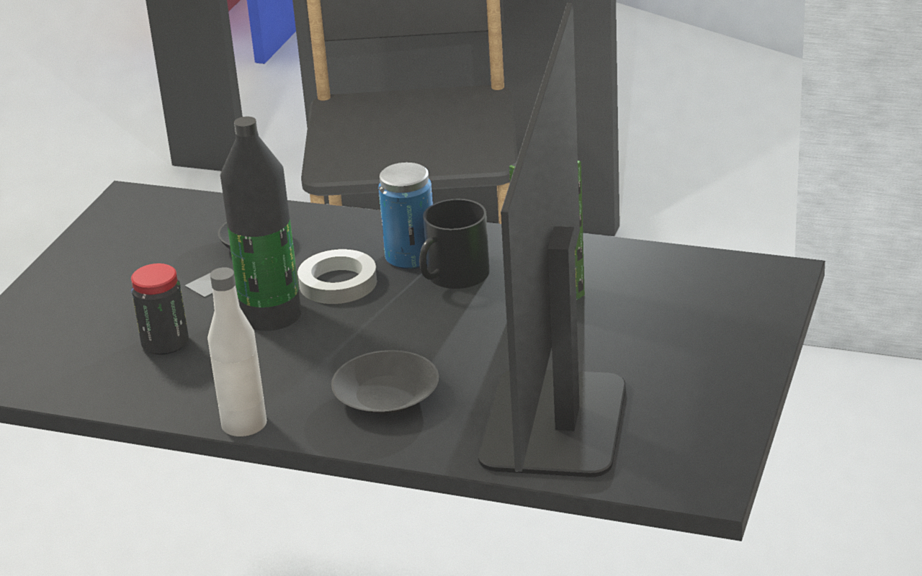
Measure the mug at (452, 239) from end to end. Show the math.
Physical size ≈ 13.5 cm
Edges: (450, 199), (455, 288)
Size in pixels = √((455 − 450)² + (288 − 199)²) = 89 px
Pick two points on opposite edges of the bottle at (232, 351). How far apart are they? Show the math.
Physical size ≈ 5.8 cm
Edges: (211, 355), (255, 348)
Size in pixels = √((255 − 211)² + (355 − 348)²) = 45 px
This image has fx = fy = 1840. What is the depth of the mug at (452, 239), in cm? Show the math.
Distance = focal length × physical size / size in pixels = 1840 × 13.5 / 89 = 279.1 cm
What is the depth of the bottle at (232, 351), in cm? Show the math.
Distance = focal length × physical size / size in pixels = 1840 × 5.8 / 45 = 237.2 cm
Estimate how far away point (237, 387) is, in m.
2.371
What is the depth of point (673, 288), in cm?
265.9
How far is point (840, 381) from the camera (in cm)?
379.6
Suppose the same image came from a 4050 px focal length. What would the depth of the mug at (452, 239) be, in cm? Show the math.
Distance = focal length × physical size / size in pixels = 4050 × 13.5 / 89 = 614.3 cm
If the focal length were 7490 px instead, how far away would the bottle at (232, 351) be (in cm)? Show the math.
Distance = focal length × physical size / size in pixels = 7490 × 5.8 / 45 = 965.4 cm
